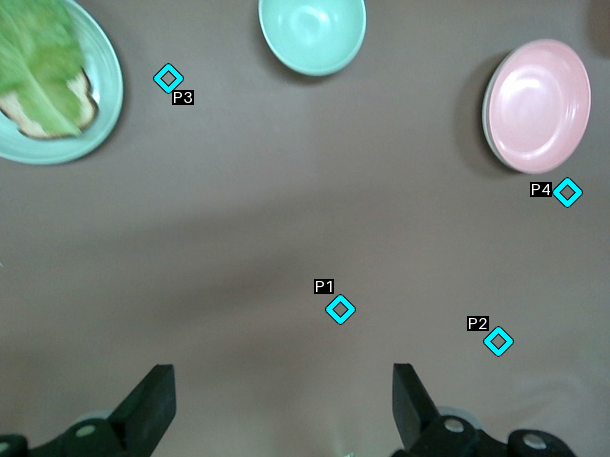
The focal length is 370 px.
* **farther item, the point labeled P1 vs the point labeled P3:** the point labeled P1
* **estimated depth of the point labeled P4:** 66 cm
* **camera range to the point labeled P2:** 71 cm
